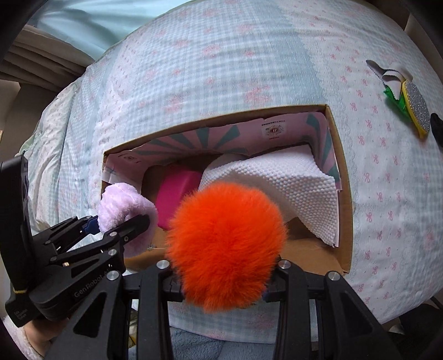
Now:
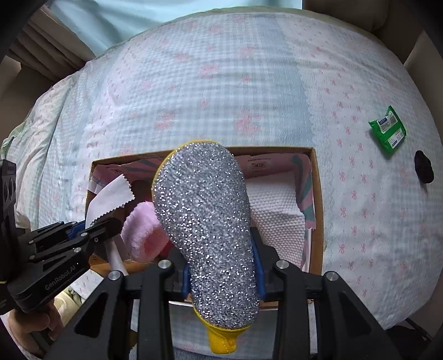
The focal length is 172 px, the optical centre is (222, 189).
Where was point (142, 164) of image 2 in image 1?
[154, 146]
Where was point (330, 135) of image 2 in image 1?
[343, 99]
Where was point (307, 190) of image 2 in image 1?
[327, 150]
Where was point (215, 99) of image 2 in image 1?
[221, 76]
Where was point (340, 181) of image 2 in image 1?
[359, 145]
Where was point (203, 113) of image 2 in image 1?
[211, 91]
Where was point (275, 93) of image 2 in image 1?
[281, 63]
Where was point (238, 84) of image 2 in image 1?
[242, 59]
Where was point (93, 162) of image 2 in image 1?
[105, 153]
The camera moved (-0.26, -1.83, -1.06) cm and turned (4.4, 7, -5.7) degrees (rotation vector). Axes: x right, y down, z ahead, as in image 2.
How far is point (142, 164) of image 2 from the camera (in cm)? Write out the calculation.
Same point in image 1: (154, 146)
Lens distortion: too large to triangulate
Depth by eye ≈ 21.4 cm
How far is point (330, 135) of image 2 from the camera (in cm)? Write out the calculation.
Same point in image 1: (343, 99)
Lens distortion: too large to triangulate
Depth by eye ≈ 23.9 cm
